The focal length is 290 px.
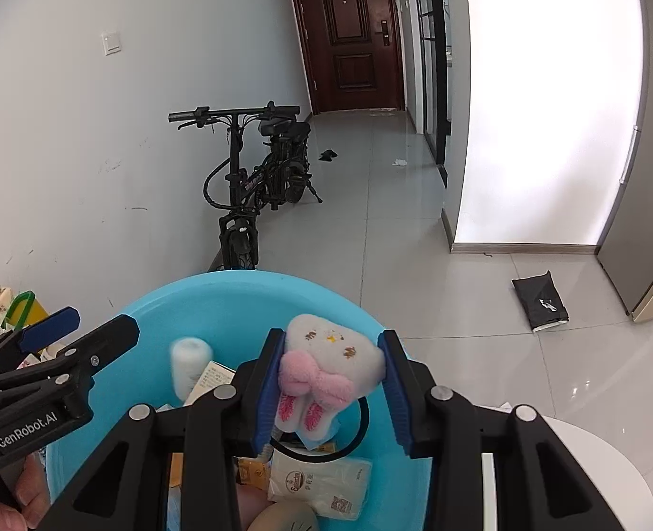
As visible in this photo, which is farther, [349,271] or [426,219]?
[426,219]

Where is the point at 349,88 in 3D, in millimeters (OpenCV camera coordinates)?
(284, -2217, 3177)

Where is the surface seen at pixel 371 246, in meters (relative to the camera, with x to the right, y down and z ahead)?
(0.233, -0.100, 1.507)

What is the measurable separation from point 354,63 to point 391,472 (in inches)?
149.82

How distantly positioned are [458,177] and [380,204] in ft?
2.15

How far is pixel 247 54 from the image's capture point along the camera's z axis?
5.433 feet

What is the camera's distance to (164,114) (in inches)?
39.89

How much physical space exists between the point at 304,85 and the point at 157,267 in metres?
3.00

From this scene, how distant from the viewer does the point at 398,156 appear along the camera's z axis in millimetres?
2264

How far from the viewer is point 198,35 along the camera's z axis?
1091 millimetres

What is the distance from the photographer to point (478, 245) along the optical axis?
1337 millimetres

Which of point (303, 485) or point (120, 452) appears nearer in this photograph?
point (120, 452)

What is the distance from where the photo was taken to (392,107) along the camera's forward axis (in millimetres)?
3269

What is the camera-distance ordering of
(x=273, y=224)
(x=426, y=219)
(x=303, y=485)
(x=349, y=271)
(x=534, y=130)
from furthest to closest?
(x=273, y=224), (x=426, y=219), (x=349, y=271), (x=534, y=130), (x=303, y=485)

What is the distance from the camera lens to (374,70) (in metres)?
2.96

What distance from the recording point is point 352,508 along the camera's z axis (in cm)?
15.9

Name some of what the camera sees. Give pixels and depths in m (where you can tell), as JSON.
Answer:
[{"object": "black bag", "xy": [540, 300], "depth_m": 1.020}, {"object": "blue plastic basin", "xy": [179, 305], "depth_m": 0.234}, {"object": "pink bow", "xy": [334, 392], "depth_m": 0.092}, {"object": "white table", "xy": [607, 467]}]

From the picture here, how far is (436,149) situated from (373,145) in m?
0.63
